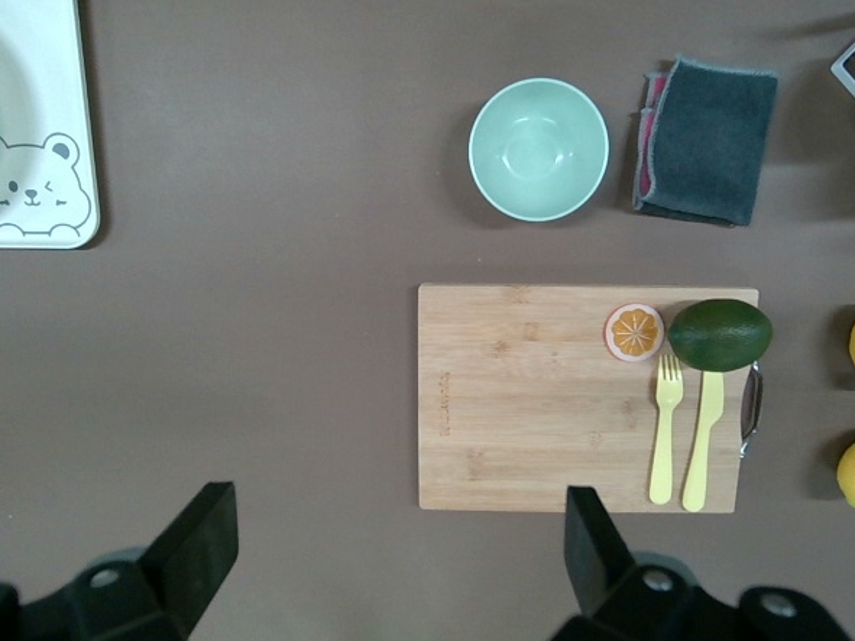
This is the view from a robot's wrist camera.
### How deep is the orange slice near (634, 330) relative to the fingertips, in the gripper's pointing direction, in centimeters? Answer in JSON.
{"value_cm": 37.7}

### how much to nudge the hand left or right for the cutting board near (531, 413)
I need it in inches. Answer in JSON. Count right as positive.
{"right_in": 4.1}

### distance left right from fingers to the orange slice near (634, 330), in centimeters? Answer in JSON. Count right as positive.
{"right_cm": 20.0}

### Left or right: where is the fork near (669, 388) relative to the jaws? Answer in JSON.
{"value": "right"}

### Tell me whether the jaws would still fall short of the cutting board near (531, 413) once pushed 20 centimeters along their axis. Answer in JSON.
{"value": true}

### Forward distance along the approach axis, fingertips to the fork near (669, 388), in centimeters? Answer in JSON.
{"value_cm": 37.5}

